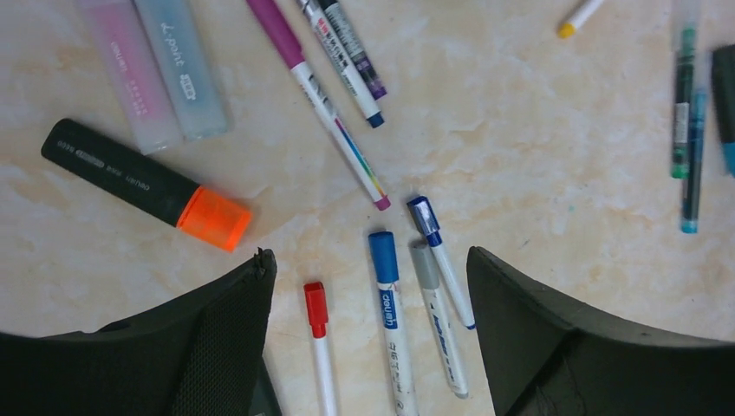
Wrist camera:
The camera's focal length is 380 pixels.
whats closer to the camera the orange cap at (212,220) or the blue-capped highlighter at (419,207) The orange cap.
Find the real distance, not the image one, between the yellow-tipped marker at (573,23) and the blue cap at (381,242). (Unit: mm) 195 mm.
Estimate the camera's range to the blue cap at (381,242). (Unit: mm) 236 mm.
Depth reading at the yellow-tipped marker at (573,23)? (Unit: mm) 249 mm.
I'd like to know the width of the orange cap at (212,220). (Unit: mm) 32 mm.
